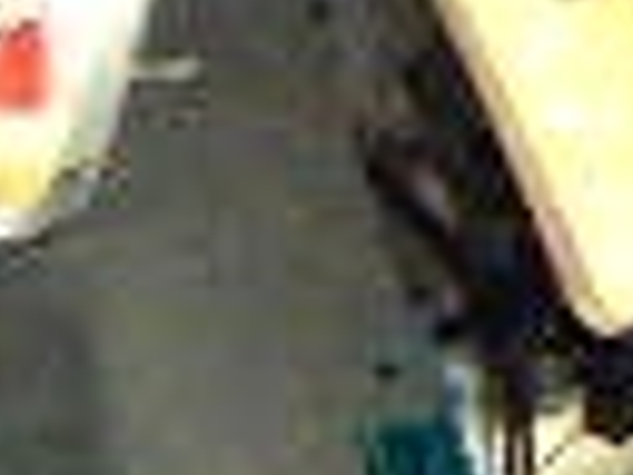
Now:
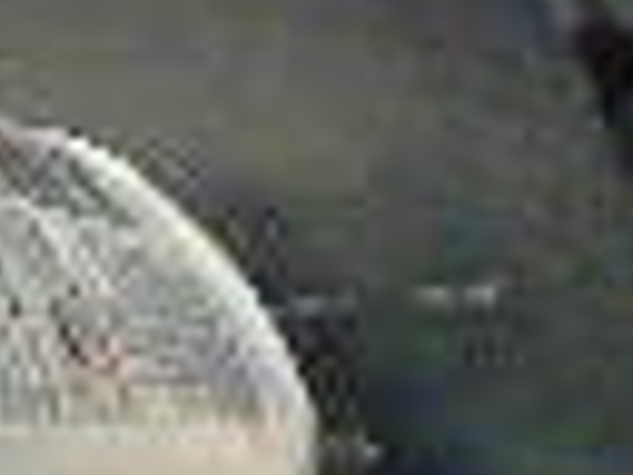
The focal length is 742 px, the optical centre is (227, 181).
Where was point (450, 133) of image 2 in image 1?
out of view
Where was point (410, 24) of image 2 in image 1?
out of view
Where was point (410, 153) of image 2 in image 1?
out of view
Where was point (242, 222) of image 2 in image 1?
out of view
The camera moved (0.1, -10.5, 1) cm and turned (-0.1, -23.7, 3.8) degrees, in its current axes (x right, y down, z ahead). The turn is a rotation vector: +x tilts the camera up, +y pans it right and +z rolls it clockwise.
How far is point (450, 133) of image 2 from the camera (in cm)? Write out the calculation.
Match in image 1: out of view, so can't triangulate
Depth ≈ 37.5 cm
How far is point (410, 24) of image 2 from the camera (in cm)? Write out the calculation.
Match in image 1: out of view, so can't triangulate
Depth ≈ 41.2 cm
